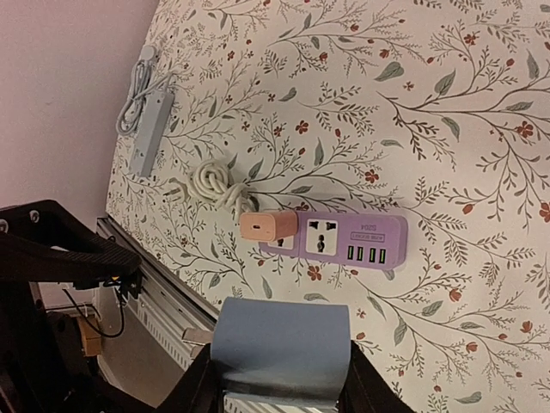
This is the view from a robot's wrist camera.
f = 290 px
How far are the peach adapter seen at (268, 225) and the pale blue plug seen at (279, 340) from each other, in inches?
7.4

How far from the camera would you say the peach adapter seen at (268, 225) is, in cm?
26.9

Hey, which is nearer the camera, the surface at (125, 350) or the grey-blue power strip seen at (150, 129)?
grey-blue power strip seen at (150, 129)

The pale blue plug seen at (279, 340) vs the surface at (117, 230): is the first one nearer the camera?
Yep.

